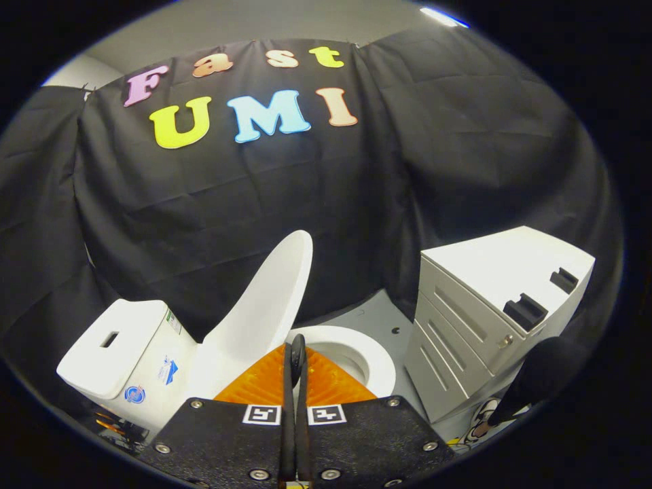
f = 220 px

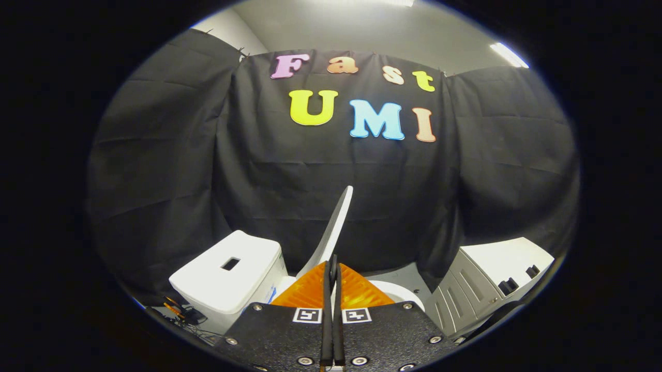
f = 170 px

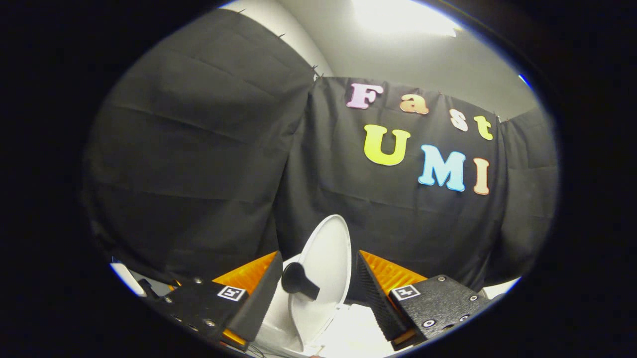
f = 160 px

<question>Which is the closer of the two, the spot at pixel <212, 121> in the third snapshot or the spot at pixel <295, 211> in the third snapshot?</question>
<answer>The spot at pixel <212, 121> in the third snapshot.</answer>
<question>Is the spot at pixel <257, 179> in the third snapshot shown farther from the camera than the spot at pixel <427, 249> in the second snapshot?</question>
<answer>No.</answer>
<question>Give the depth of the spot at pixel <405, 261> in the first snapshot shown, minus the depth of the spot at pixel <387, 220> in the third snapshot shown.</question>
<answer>34.6 centimetres.</answer>
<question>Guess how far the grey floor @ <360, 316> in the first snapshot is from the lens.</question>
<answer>125.0 centimetres.</answer>
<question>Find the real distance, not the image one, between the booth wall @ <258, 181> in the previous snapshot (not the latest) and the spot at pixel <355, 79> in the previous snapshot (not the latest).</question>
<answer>105.2 centimetres.</answer>
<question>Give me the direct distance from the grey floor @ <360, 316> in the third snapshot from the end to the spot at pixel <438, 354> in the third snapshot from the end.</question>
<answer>82.6 centimetres.</answer>
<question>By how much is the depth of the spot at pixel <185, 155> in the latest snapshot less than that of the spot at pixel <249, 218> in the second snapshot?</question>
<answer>47.0 centimetres.</answer>
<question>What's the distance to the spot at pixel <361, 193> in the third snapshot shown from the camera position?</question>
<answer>98.8 centimetres.</answer>
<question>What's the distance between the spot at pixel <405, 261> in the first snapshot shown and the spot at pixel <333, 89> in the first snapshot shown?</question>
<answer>118.9 centimetres.</answer>
